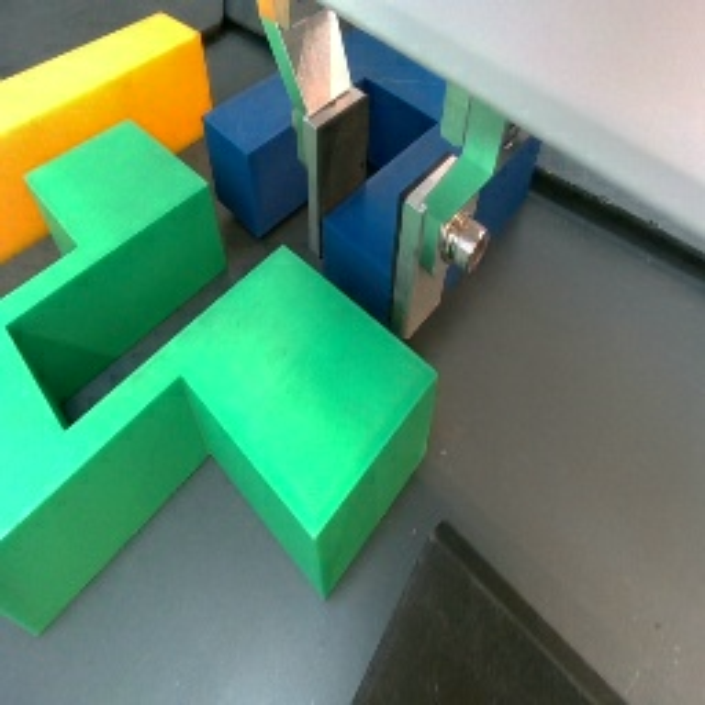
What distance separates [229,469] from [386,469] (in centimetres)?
4.7

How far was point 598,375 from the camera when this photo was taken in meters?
0.146

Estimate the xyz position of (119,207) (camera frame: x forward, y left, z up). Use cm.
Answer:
(15.1, 7.9, 3.9)

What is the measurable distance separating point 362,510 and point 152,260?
10.1 centimetres

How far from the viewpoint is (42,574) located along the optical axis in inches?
4.05

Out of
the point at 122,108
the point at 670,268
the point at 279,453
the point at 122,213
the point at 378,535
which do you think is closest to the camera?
the point at 279,453

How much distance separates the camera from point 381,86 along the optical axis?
206 mm

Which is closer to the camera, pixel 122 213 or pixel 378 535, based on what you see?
pixel 378 535

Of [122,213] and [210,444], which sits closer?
[210,444]

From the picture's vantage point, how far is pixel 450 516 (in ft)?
0.403

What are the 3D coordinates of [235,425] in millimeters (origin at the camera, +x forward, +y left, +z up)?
(104, 26, -13)

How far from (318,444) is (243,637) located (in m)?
0.043

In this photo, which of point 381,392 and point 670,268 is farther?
point 670,268

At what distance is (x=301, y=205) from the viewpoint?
19.7cm

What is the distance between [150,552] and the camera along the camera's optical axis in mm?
120

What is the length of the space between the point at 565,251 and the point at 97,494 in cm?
17.9

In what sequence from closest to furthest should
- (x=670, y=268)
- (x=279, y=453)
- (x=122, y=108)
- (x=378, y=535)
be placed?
(x=279, y=453)
(x=378, y=535)
(x=670, y=268)
(x=122, y=108)

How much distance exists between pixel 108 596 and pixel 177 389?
1.80 inches

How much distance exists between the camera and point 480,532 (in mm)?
120

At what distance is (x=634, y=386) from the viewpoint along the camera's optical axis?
14.3cm

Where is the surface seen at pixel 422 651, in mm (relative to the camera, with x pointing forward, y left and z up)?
(83, -15, -43)

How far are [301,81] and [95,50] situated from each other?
0.131 m

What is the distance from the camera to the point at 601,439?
0.134m
